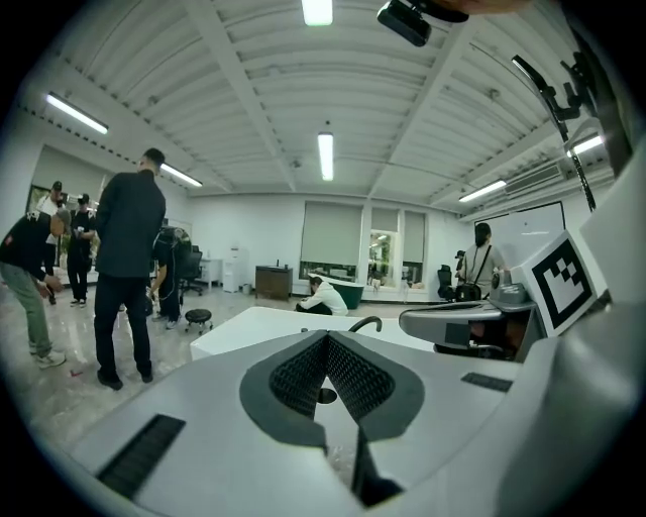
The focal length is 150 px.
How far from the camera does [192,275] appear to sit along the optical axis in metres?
2.779

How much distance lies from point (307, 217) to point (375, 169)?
206.3cm

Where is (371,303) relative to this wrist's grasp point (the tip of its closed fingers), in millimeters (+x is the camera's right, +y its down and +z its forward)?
(1190, 1141, 3594)

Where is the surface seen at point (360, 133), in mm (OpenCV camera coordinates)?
(522, -1779, 1835)

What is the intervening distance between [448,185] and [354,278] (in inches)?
125.75

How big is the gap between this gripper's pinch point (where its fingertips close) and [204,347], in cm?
83.2

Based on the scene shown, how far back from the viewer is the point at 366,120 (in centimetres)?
157.1

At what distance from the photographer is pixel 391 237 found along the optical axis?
389.6 cm

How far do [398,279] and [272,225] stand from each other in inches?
142.88

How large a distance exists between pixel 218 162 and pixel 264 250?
7.772ft

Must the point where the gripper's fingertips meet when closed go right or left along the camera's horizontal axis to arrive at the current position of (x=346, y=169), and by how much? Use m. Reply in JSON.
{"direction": "right", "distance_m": 0.437}

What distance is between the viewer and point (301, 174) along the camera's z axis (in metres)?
3.144

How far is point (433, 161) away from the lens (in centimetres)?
209.0

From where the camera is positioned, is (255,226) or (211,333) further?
(255,226)

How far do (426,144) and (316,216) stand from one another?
289.8 centimetres

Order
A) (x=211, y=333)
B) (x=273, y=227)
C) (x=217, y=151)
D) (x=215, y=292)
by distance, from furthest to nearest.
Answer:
(x=273, y=227)
(x=215, y=292)
(x=217, y=151)
(x=211, y=333)

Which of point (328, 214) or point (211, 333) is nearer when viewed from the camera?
point (211, 333)

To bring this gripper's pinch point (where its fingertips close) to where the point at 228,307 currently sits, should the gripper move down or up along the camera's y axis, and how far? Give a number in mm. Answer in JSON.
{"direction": "down", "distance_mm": 890}

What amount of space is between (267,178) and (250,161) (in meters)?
0.758

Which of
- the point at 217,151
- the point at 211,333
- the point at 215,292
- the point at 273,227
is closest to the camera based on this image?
the point at 211,333

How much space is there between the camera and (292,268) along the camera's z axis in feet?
11.998

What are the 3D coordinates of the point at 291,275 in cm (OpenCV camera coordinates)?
(-79.2, 44.1, 354.5)

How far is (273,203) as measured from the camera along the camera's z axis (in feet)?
12.757

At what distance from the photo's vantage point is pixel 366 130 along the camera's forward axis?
1753mm

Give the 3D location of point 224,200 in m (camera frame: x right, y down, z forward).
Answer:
(-2.924, -1.641, 3.860)

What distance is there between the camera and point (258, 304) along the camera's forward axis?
2899 millimetres
